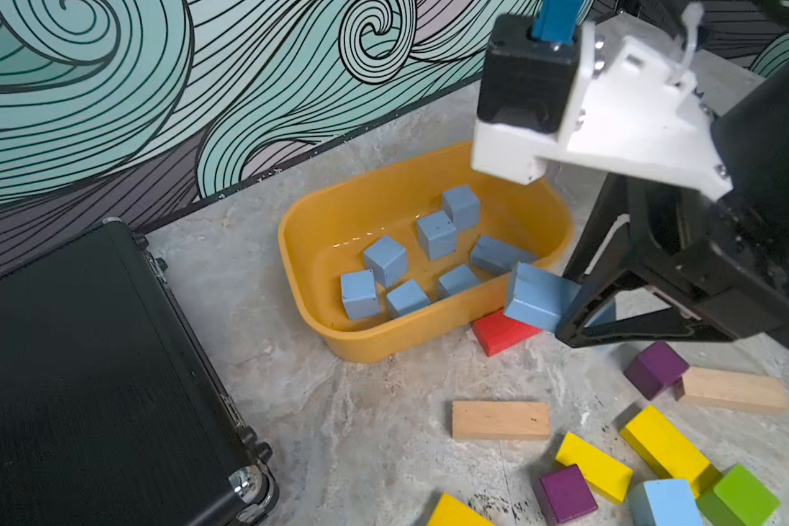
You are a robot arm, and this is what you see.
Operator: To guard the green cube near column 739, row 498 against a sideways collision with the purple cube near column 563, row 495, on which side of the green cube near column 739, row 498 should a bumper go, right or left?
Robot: left
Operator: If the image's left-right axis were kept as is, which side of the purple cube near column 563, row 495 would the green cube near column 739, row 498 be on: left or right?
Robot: right
